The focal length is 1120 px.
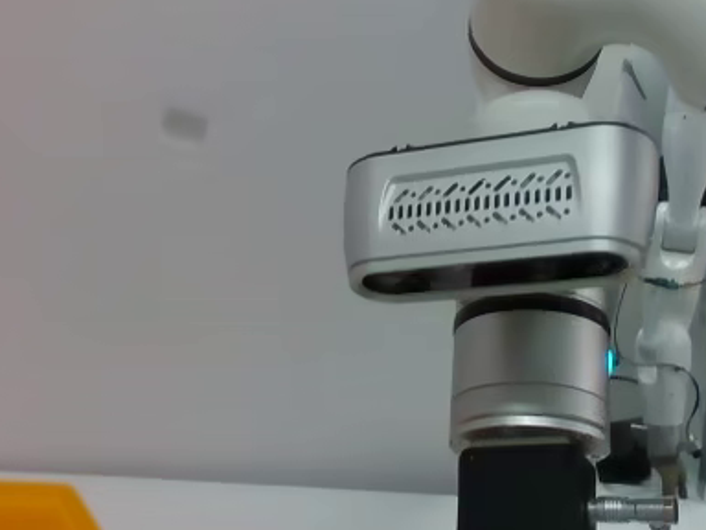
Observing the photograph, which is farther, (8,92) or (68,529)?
(8,92)

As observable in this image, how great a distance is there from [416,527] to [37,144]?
1.200ft

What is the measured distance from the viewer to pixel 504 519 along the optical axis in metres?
0.36

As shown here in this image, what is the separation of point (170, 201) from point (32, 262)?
0.11m

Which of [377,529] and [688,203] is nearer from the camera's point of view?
[377,529]

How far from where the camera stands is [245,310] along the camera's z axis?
79.1 cm

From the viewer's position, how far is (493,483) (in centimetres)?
36.4

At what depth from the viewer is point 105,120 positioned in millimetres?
776

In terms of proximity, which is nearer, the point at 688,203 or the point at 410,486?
the point at 410,486

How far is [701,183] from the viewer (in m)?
1.81

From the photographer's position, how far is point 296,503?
2.527 feet

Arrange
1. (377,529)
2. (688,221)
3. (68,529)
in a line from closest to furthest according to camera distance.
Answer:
(68,529), (377,529), (688,221)

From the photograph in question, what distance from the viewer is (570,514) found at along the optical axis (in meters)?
0.35

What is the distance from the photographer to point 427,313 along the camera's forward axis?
78.0 cm

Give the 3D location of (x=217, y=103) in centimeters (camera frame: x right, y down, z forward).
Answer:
(-9.1, -10.8, 76.7)

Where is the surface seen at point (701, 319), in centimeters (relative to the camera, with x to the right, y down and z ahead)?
(61.6, 9.6, 197.1)

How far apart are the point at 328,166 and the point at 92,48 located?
0.572 feet

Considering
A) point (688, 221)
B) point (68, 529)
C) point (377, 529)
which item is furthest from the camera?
point (688, 221)

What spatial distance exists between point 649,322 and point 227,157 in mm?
1219

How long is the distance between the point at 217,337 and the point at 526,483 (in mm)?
462

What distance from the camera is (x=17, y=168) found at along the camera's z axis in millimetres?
786

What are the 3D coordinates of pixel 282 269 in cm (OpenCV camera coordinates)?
(-4.9, 0.3, 78.4)

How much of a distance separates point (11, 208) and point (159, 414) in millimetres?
177
